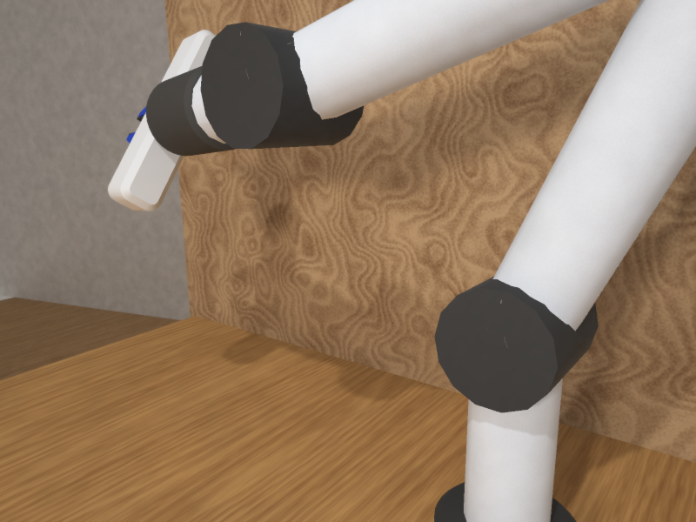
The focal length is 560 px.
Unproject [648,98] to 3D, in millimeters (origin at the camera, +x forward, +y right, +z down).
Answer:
(228, 123, -67)

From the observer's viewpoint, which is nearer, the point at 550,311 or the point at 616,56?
the point at 616,56

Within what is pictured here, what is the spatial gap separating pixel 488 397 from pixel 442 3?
194 mm

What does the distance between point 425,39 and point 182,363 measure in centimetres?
50.5

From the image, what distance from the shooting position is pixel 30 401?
562mm

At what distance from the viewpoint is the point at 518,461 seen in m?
0.301

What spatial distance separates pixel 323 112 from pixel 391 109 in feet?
0.860

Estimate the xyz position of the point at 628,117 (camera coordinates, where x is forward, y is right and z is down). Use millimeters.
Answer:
(234, 118, -61)

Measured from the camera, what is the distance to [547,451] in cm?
30.4

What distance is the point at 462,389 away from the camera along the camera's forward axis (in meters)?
0.298

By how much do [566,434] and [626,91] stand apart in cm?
35.1

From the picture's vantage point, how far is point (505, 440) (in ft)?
0.985

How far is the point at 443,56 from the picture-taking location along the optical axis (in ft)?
0.880

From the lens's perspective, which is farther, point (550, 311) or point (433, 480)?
point (433, 480)

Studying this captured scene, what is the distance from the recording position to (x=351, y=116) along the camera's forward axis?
0.331m

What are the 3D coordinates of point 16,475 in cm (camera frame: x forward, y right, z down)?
(44.2, -26.4, 17.1)

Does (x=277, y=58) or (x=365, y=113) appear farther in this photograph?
(x=365, y=113)

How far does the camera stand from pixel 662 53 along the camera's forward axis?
22.2 cm

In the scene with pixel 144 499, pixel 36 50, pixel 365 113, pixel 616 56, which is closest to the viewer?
pixel 616 56

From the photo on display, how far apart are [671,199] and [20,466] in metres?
0.558

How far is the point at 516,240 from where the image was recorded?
0.288 m

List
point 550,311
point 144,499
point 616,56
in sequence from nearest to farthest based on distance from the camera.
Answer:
point 616,56, point 550,311, point 144,499

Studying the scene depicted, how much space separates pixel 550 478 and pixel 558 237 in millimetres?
143
